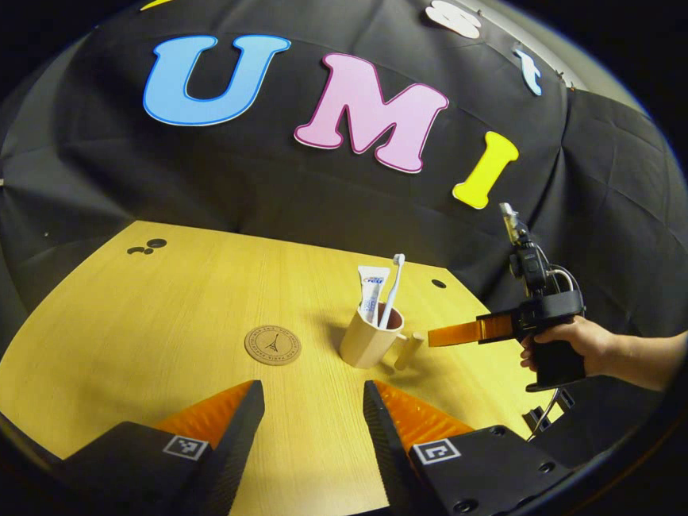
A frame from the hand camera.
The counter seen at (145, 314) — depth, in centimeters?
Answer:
31.3 cm
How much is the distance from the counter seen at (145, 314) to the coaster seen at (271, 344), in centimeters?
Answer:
22.3 cm
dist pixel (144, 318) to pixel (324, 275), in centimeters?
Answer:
42.3 cm
